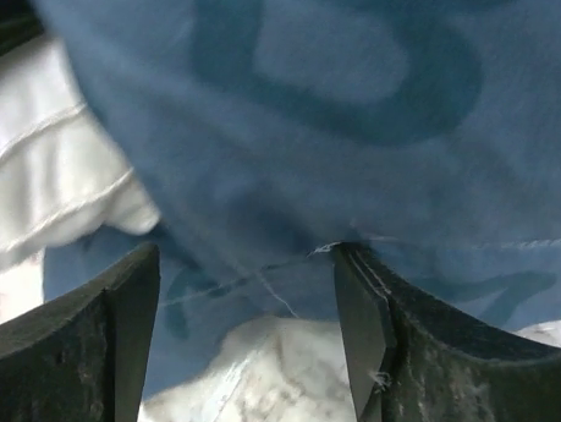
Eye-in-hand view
Tell me how far it is between the spot at pixel (x=540, y=274) and the spot at pixel (x=77, y=9).
A: 14.7 cm
B: 44.7 cm
C: 25.6 cm
D: 78.0 cm

A

Quick one: depth of the spot at pixel (x=383, y=197)?
A: 7.2 cm
B: 35.7 cm
C: 12.2 cm
D: 20.9 cm

C

What's the spatial distance between the spot at pixel (x=378, y=187) and the spot at pixel (x=461, y=390)?
A: 6.5 cm
B: 3.2 cm
C: 4.6 cm

A

Which is further off, the spot at pixel (x=378, y=187) or the spot at pixel (x=540, y=274)?
A: the spot at pixel (x=540, y=274)
B: the spot at pixel (x=378, y=187)

A

